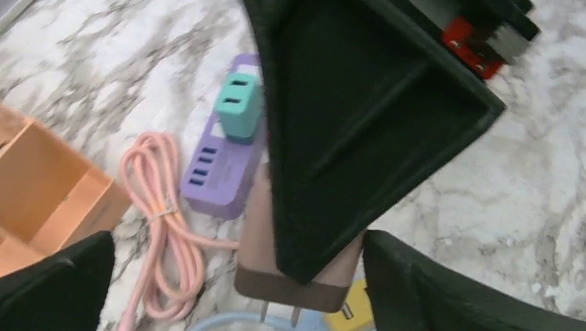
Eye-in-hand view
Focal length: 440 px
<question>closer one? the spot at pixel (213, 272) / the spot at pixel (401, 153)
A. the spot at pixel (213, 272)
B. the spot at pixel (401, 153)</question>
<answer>B</answer>
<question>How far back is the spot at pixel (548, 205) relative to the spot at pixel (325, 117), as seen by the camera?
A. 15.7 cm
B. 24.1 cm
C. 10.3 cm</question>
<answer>B</answer>
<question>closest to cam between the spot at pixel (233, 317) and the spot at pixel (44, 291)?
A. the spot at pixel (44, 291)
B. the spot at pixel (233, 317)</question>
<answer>A</answer>
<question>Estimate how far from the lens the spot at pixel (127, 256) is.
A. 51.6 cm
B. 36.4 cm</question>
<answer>B</answer>
